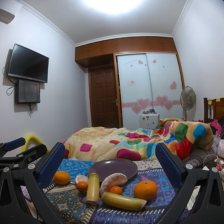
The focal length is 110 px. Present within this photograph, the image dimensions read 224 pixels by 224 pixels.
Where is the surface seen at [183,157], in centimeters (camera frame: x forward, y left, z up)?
(53.0, -46.7, -28.9)

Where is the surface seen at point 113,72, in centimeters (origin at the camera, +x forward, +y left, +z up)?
(287.7, -5.3, 110.7)

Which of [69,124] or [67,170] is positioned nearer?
[67,170]

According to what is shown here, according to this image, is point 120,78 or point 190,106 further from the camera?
point 120,78

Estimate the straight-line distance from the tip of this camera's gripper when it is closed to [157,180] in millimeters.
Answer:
299

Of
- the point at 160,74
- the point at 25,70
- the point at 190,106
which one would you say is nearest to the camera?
the point at 25,70

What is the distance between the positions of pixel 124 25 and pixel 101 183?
8.433 feet

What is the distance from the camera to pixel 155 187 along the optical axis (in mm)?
213

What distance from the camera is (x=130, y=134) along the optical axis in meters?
1.133

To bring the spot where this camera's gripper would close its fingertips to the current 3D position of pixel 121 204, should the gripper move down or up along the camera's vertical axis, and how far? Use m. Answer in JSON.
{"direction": "down", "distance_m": 0.184}

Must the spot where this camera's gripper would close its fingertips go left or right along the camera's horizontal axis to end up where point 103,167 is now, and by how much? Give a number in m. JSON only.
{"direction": "left", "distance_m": 0.037}

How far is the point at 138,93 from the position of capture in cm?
221.1

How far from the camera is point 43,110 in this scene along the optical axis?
1392 millimetres

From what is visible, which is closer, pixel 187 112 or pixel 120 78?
pixel 187 112

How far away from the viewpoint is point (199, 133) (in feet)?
1.659

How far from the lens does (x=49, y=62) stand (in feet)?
4.899

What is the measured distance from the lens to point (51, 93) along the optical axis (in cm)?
160.5

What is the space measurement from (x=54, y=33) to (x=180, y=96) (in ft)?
8.760

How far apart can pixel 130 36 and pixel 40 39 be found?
1.955 meters

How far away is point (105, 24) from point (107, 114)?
2.295 m

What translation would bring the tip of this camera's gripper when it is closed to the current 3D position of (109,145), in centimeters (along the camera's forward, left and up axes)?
(63.8, 2.1, -21.1)

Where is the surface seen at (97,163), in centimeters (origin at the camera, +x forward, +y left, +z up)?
(44.4, 6.5, -23.3)

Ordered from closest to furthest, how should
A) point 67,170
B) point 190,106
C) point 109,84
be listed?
1. point 67,170
2. point 190,106
3. point 109,84

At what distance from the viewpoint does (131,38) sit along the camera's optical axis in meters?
2.098

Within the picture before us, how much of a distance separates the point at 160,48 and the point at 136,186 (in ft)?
8.727

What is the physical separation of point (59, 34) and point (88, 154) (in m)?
2.399

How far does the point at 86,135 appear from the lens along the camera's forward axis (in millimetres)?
928
